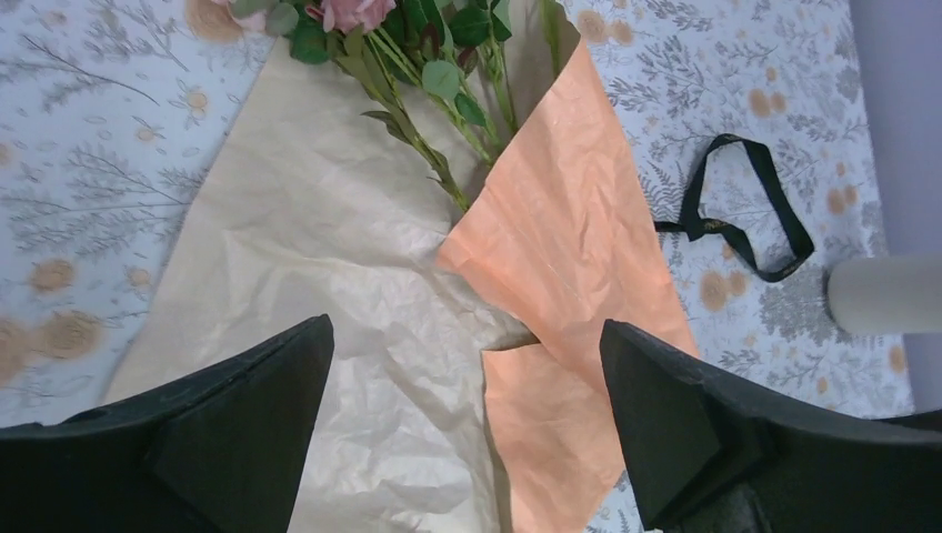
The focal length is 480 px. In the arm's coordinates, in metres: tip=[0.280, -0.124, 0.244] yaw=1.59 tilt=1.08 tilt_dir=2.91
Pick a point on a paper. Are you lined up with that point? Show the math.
Paper: pixel (551, 247)
Going straight down, the gripper lands at: (341, 340)
Gap right in the image ≈ 0.161 m
Gap up in the image ≈ 0.077 m
Image right, in the arm's axes = (cos(yaw), sin(yaw)) = (cos(1.59), sin(1.59)) = (-0.019, 1.000)
Image up, in the arm's axes = (-sin(yaw), cos(yaw)) = (-1.000, -0.019)
Move = gap right × image right + gap up × image up = 0.161 × (-0.019, 1.000) + 0.077 × (-1.000, -0.019) = (-0.080, 0.160) m
Target = tip + move = (0.280, -0.124) + (-0.080, 0.160) = (0.200, 0.036) m
Distance to move = √((-0.080)² + 0.160²) = 0.179 m
Lined up (within 0.02 m)? 0.179 ≥ 0.02, so no
